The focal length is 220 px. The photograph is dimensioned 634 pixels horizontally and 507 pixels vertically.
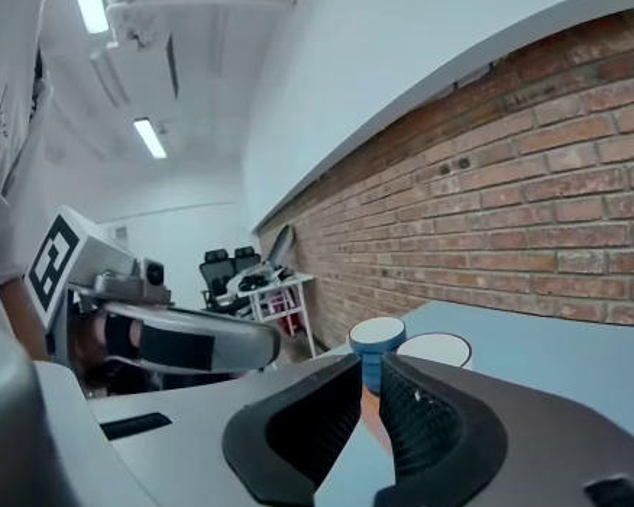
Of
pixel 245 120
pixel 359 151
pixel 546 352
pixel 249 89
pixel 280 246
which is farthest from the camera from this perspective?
pixel 245 120

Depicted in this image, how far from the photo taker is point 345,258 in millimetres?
1229

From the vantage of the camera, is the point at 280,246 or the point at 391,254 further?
the point at 280,246

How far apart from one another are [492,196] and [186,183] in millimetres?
4649

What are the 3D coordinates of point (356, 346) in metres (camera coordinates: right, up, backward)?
(0.046, -0.115, -0.254)

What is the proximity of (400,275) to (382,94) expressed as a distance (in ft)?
2.157

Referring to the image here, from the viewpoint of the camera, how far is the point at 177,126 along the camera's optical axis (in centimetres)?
289.3

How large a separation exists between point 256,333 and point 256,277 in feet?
5.448

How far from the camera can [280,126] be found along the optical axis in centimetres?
155.2

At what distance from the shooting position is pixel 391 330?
25.3 cm

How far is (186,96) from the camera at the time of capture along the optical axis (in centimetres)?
231.7

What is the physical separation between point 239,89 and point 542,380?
3437 mm

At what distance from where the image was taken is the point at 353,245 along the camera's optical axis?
1.122 metres

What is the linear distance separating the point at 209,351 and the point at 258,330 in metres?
0.029

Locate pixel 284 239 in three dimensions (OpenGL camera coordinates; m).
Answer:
(-0.292, 0.122, -1.988)

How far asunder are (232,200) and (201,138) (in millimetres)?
1253

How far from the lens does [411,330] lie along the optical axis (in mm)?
532

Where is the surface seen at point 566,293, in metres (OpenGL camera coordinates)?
(0.549, -0.096, -0.294)

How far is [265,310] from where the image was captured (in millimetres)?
1906

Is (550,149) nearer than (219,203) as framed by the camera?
Yes

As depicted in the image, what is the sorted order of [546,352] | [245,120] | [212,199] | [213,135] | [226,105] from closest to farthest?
1. [546,352]
2. [226,105]
3. [245,120]
4. [213,135]
5. [212,199]

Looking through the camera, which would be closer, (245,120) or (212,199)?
(245,120)

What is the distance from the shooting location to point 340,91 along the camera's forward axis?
2.512ft
